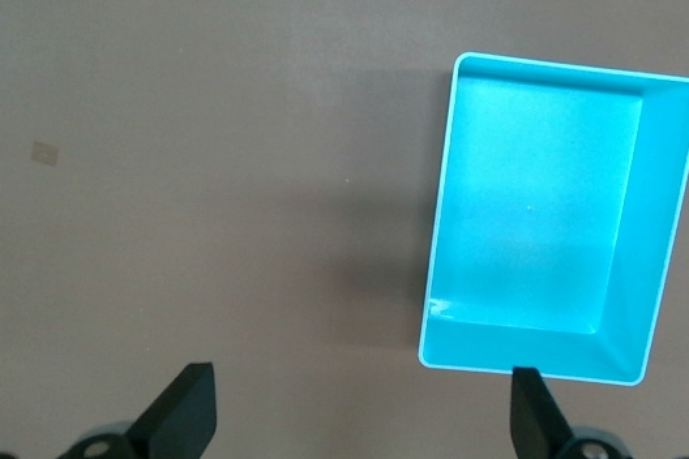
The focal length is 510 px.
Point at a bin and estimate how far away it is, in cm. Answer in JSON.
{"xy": [659, 221], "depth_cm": 51.8}
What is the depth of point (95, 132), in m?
0.577
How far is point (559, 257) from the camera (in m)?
0.605
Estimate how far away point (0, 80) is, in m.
0.566
